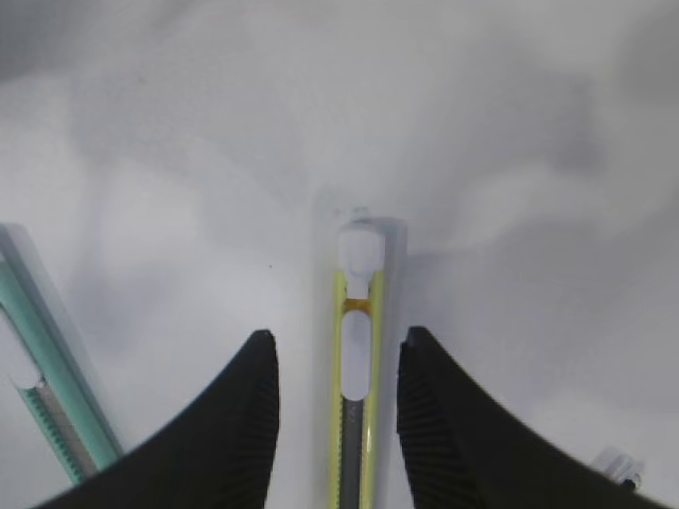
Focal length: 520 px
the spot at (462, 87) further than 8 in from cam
no
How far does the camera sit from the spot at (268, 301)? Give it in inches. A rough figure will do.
7
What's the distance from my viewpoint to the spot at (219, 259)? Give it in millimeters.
163
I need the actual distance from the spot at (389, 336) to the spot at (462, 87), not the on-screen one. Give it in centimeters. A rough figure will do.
8
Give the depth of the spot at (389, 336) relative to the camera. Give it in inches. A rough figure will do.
7
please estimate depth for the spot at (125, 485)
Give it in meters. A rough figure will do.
0.06
